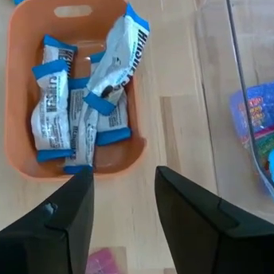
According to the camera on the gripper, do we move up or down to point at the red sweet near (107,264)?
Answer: Down
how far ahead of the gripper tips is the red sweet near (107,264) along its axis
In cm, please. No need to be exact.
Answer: 7cm
